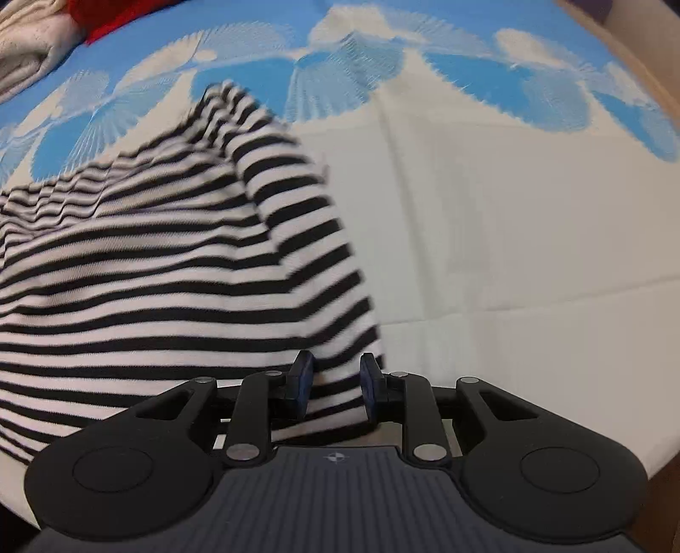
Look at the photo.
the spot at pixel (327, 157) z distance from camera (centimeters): 24.0
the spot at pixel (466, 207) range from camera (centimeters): 22.3
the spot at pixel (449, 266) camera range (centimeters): 20.6
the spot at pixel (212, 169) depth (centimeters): 19.5
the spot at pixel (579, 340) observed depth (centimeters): 18.6
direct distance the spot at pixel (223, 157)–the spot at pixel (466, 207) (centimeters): 18.0
